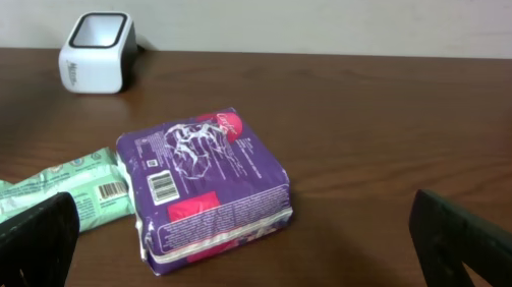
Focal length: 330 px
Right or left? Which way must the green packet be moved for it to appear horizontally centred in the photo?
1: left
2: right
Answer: 2
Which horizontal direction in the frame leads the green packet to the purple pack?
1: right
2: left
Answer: 1
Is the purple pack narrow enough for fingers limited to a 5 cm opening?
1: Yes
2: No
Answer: 2
